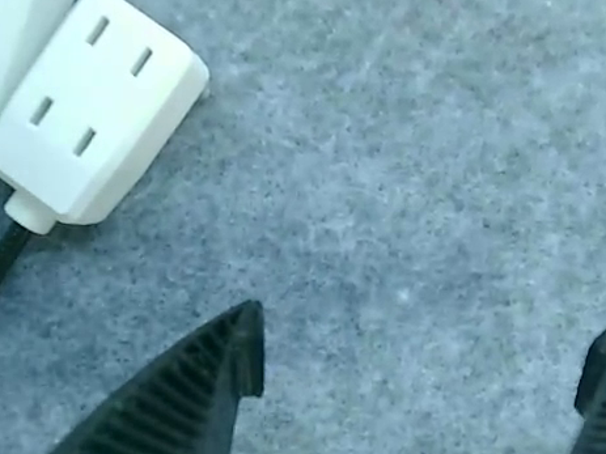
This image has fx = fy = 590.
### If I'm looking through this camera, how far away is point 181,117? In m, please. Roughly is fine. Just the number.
0.14

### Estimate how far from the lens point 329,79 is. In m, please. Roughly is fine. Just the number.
0.15

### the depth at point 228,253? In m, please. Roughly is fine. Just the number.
0.15

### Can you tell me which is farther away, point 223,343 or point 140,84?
point 140,84

